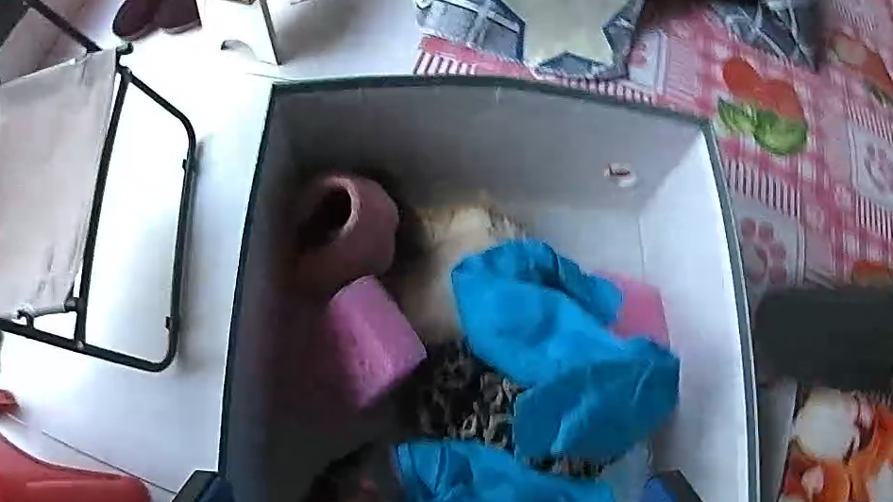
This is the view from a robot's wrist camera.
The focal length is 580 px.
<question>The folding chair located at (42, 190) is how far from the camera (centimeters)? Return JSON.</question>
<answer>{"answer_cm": 64.4}</answer>
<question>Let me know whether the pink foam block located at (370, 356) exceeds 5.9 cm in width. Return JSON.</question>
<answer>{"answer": false}</answer>
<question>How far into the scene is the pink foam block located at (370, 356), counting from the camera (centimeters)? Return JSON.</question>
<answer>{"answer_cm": 24.2}</answer>
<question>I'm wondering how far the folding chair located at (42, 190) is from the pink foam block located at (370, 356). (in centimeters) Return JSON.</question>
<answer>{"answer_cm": 67.7}</answer>
